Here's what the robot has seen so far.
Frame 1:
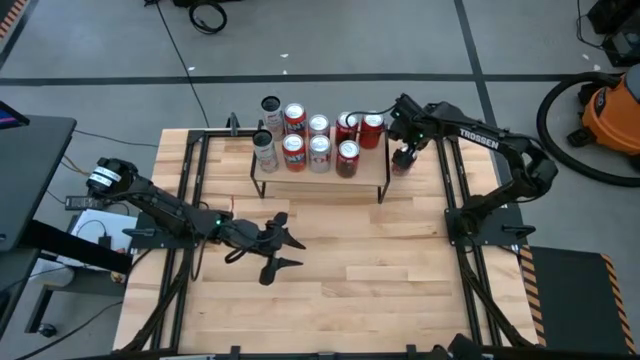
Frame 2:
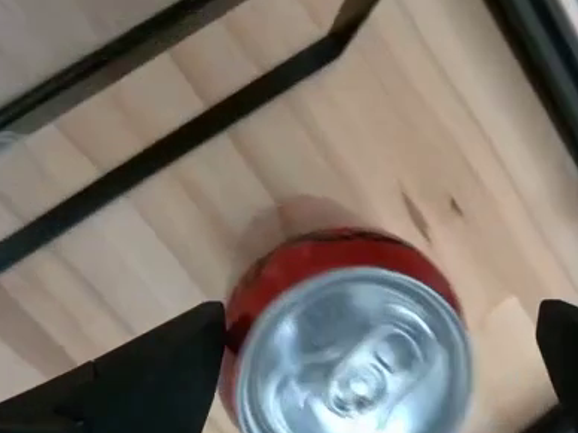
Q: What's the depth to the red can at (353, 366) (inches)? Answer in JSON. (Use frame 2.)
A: {"estimate_in": 4.3}
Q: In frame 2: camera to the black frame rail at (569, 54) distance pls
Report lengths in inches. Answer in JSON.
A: {"estimate_in": 8.2}
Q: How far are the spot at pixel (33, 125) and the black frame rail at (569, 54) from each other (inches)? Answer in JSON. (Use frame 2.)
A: {"estimate_in": 9.2}
